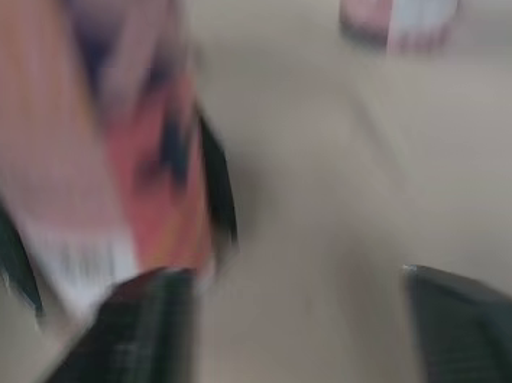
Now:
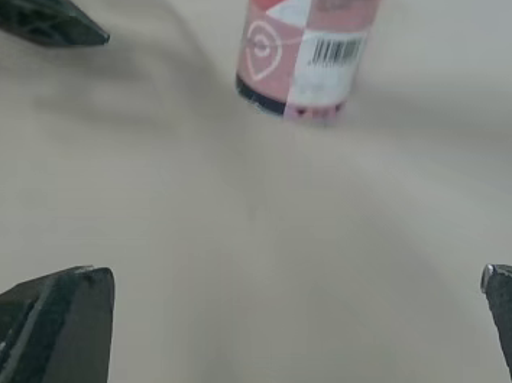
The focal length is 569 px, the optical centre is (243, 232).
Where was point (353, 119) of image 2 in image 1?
[460, 41]
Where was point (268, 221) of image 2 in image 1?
[366, 149]
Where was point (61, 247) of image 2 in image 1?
hidden
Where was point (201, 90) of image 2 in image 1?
[308, 29]
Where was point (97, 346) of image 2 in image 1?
on the gripper
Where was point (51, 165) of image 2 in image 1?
hidden
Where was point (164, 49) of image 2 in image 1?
out of view
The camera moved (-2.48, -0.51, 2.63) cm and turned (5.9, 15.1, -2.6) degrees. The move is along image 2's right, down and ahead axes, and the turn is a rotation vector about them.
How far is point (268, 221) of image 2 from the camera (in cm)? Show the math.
Same point in image 1: (366, 149)
Lens distortion: small
Corrected for the turn = (366, 149) rotated by (-5.9, -15.1, 2.6) degrees = (216, 212)
Shift in x = 216 - 268 = -52 px
Pixels from centre = 216 - 243 = -27 px
Depth = (focal length · move right - pixels from centre · move ahead) / shift = (569 · (-2.48) - (-27) · 2.63) / (-52) = (-1411.12 - (-71.01)) / (-52) = -1340.11 / (-52) = 25.8 cm
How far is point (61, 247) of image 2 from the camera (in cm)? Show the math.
Same point in image 1: hidden, so can't triangulate
Depth ≈ 22.6 cm
